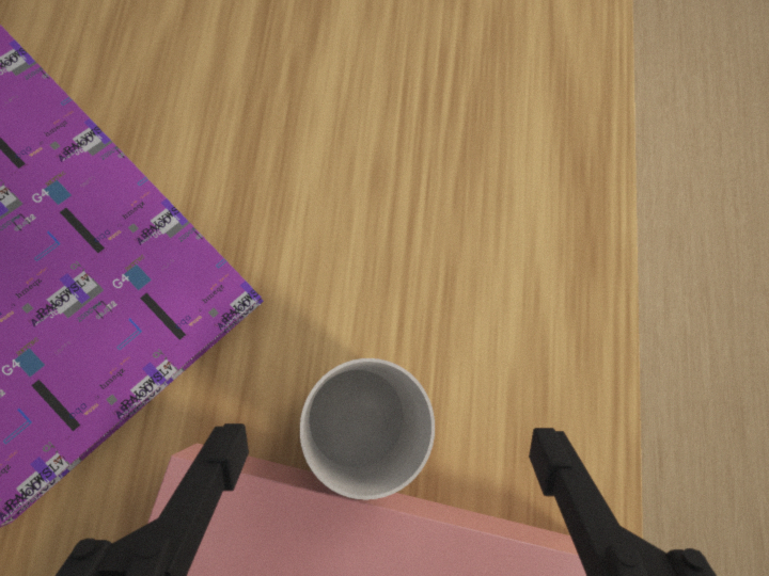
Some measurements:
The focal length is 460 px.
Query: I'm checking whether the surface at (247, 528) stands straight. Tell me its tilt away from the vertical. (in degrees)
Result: 90
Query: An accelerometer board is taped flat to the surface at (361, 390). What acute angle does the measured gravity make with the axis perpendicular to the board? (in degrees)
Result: 0
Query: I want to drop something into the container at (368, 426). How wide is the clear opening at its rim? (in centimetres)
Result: 5.5
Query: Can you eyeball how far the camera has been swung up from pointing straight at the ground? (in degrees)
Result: 15
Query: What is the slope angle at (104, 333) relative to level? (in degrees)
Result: 0
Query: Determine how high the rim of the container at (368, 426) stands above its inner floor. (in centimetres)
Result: 5.7
